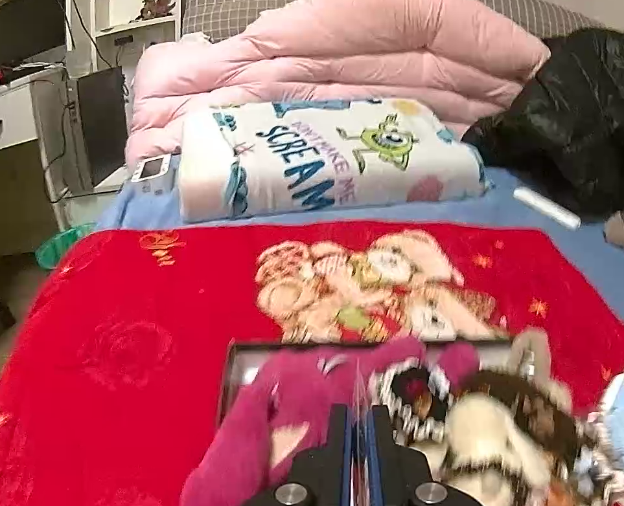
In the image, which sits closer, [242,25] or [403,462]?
[403,462]

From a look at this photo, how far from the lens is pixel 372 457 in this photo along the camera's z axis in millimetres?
91

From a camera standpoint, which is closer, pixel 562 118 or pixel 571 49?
pixel 562 118

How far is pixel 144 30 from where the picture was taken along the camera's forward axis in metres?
1.147

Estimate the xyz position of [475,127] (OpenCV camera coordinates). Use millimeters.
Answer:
(390, -320, 885)

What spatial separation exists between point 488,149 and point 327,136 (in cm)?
40.7

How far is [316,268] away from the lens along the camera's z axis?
53.1 centimetres

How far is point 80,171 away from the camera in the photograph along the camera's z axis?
1014 mm

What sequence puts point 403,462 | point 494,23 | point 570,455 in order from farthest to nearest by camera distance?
1. point 494,23
2. point 570,455
3. point 403,462

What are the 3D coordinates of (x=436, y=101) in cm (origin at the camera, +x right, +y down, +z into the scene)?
(32.1, -42.1, 98.3)

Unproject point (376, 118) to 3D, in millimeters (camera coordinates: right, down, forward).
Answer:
(138, -305, 848)

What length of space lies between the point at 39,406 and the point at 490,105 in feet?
3.816

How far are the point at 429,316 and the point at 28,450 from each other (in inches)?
18.40

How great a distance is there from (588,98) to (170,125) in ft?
3.306

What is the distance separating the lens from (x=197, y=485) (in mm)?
203

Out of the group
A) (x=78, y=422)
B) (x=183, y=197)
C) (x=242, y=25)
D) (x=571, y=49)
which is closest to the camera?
(x=78, y=422)

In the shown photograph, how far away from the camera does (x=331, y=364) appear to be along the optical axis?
0.303 metres

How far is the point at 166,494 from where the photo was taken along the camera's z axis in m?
0.256

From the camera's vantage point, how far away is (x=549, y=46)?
2.816ft

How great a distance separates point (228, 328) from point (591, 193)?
0.749 metres

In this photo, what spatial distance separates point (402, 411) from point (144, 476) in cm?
21.8

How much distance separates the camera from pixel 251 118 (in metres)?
0.815

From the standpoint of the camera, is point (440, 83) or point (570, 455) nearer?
point (570, 455)
